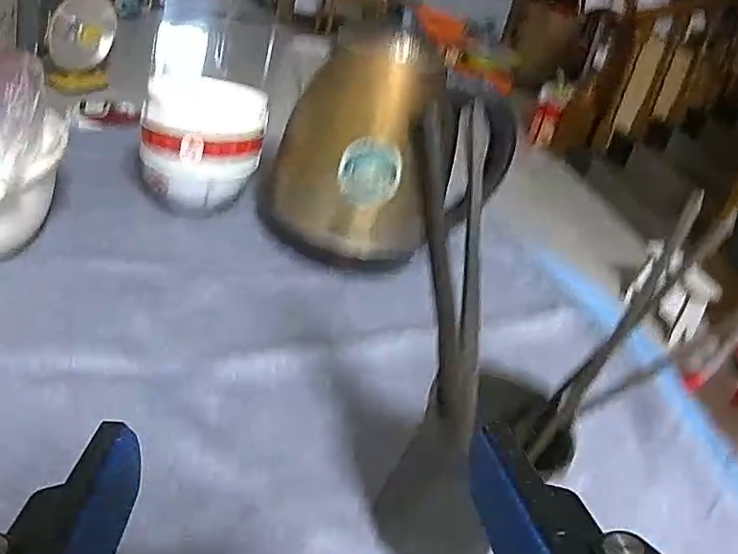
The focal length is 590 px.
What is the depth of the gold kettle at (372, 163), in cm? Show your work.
True span ≈ 19.8 cm
Edge pixels: (296, 249), (446, 81)
Apparent span = √((446 - 296)² + (249 - 81)²) = 225 px
Depth = focal length · true span / apparent span = 590 · 19.8 / 225 = 51.9 cm
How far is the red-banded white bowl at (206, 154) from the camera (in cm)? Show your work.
True span ≈ 11.1 cm
Edge pixels: (139, 132), (260, 155)
Apparent span = √((260 - 139)² + (155 - 132)²) = 123 px
Depth = focal length · true span / apparent span = 590 · 11.1 / 123 = 53.2 cm
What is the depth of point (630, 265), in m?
2.12
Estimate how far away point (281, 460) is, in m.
0.35
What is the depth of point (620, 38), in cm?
261.2
